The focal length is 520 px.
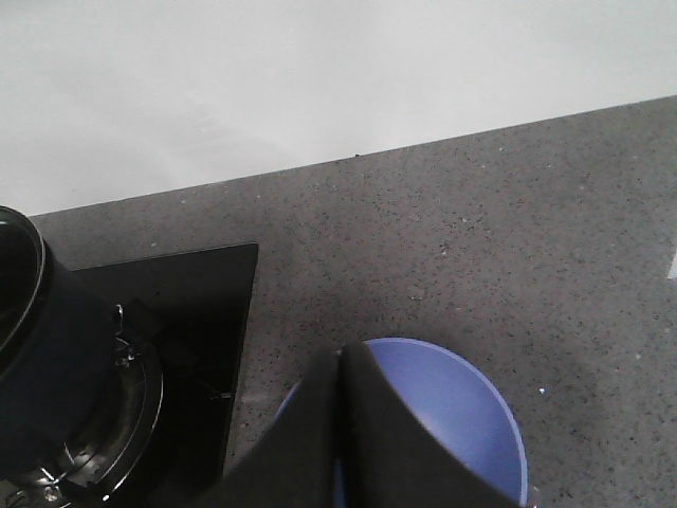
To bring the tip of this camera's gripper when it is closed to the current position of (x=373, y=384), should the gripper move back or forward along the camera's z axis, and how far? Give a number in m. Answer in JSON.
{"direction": "back", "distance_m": 0.025}

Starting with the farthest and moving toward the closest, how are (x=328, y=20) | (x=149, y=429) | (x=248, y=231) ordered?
(x=248, y=231)
(x=328, y=20)
(x=149, y=429)

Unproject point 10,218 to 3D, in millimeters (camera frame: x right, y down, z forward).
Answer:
(-243, -18, 382)

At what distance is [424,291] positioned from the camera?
1.440 feet

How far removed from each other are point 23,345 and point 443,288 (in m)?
0.303

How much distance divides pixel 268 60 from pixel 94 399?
0.324m

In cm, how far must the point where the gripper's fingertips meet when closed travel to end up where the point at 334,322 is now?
32.8

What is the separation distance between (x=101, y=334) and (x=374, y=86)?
0.331 meters

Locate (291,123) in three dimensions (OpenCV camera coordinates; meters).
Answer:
(-0.054, -0.126, 0.544)

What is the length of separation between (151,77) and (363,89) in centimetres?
20.5

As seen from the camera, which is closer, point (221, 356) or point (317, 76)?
point (221, 356)

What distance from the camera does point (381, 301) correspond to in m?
0.445

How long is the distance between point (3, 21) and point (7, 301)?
10.44 inches

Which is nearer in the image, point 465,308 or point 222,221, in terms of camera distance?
point 465,308

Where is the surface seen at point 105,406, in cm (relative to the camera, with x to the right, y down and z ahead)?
(-18.6, 12.8, 40.8)

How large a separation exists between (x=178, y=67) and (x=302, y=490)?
0.496 metres

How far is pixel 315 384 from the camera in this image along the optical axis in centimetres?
9.3

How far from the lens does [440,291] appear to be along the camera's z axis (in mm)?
435

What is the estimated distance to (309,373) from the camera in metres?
0.098

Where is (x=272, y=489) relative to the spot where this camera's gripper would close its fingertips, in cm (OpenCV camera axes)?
(-0.9, -0.2, -5.3)

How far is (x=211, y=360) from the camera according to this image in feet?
1.474

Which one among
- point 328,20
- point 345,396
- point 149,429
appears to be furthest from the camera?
point 328,20

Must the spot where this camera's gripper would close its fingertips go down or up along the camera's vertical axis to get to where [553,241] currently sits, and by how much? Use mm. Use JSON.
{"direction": "up", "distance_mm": 33}

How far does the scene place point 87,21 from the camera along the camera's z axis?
46.1cm

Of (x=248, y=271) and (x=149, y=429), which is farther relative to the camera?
(x=248, y=271)

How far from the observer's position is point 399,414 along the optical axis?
83mm

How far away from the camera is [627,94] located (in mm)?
508
